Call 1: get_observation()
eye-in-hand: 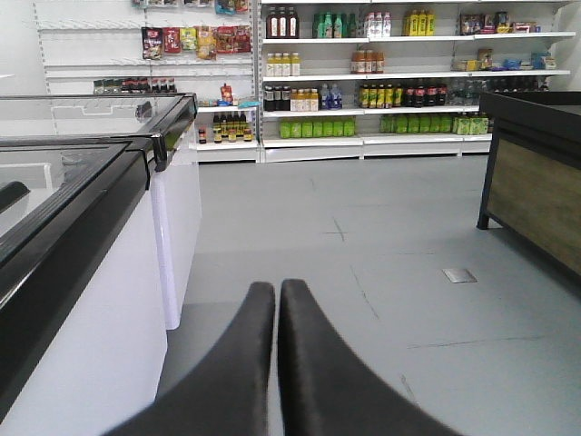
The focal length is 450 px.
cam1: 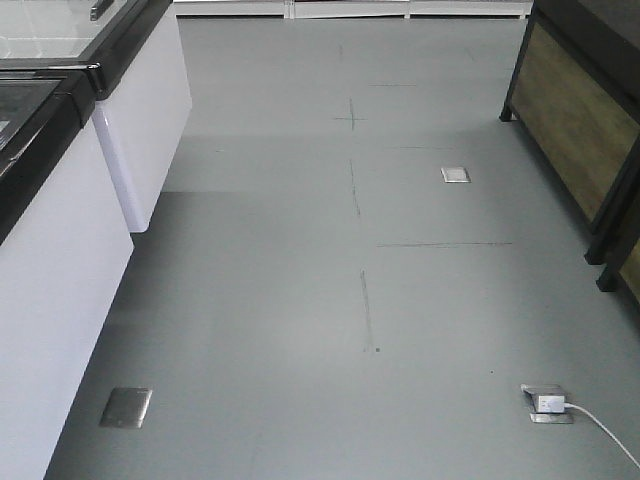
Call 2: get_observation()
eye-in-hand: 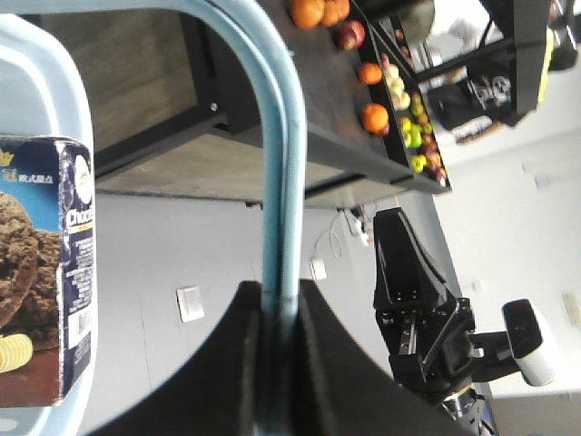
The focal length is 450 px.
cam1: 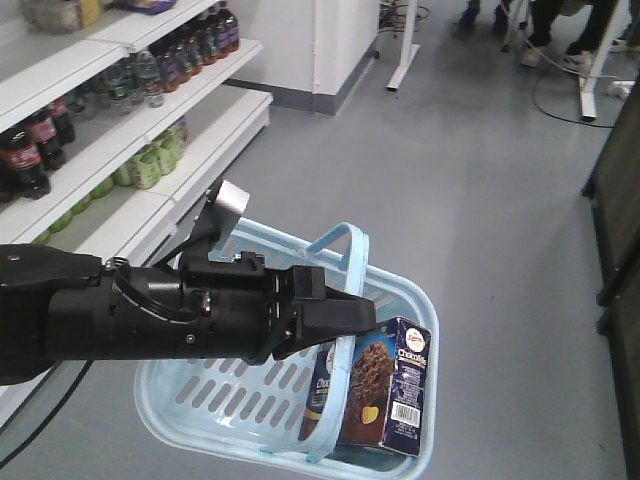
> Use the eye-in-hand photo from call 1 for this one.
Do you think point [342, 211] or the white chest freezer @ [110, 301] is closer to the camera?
Checking point [342, 211] against the white chest freezer @ [110, 301], the one with less depth is the white chest freezer @ [110, 301].
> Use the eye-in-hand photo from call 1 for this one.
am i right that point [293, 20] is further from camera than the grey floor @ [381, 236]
yes
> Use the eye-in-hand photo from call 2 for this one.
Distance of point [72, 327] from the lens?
As far as I can tell, point [72, 327] is 0.23 m from the camera.
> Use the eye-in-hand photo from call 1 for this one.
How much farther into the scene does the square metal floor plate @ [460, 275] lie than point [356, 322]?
The camera's distance to the square metal floor plate @ [460, 275] is greater than its distance to point [356, 322] by 0.29 m.
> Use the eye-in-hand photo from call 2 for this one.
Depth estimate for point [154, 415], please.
The distance from the camera to point [154, 415] is 0.06 m.
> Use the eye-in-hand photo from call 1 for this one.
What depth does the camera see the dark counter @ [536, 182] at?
The depth at the dark counter @ [536, 182] is 2.03 m.
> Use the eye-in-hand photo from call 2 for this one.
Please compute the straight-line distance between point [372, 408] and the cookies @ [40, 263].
The straight-line distance between point [372, 408] and the cookies @ [40, 263] is 0.20 m.
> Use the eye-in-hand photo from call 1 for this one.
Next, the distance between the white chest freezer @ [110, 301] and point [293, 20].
The estimated distance from point [293, 20] to the white chest freezer @ [110, 301] is 3.39 m.
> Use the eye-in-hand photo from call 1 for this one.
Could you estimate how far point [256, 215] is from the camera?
The depth at point [256, 215] is 2.74 m.
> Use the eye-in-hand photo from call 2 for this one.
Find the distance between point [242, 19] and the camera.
Seen from the camera, point [242, 19] lies at a depth of 0.09 m.
